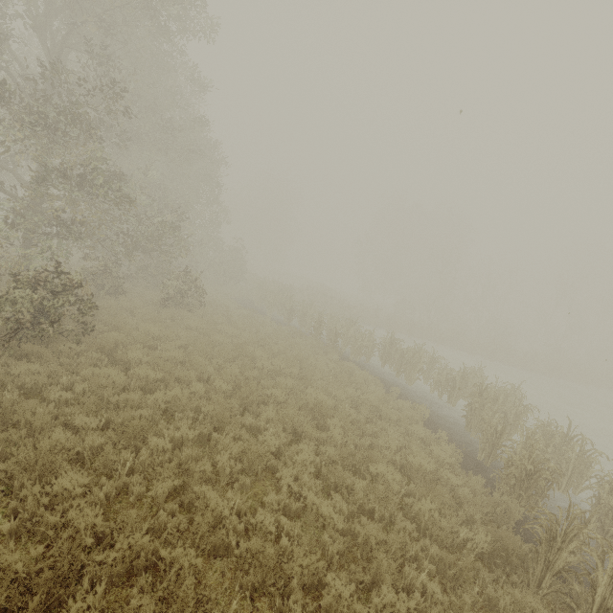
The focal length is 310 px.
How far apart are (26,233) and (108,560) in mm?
15528

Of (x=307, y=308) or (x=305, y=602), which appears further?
(x=307, y=308)

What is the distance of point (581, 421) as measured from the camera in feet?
56.3

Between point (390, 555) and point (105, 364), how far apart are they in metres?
8.36

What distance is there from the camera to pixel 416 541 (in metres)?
5.66

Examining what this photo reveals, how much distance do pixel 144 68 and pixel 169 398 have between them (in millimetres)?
16754

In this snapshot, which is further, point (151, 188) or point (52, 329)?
point (151, 188)

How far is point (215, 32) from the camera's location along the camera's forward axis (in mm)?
13625

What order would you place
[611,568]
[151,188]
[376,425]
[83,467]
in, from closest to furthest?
1. [611,568]
2. [83,467]
3. [376,425]
4. [151,188]

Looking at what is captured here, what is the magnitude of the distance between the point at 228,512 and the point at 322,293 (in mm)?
28053

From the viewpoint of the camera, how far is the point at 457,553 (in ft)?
17.1

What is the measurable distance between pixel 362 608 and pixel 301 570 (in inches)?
36.0

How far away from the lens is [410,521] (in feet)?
19.9

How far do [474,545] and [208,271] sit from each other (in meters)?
25.9

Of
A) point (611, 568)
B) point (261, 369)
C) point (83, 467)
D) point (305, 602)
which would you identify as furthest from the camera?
point (261, 369)

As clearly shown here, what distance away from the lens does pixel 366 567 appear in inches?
193

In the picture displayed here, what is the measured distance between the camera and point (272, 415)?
7.82m

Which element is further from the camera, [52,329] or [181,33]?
[181,33]

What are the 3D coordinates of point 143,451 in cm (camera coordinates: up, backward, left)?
(-264, -559, 298)

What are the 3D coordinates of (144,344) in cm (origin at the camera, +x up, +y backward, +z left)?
(-128, -1039, 550)

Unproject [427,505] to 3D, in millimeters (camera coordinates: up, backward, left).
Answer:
(-3721, -5738, -2268)

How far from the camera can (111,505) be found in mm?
4762
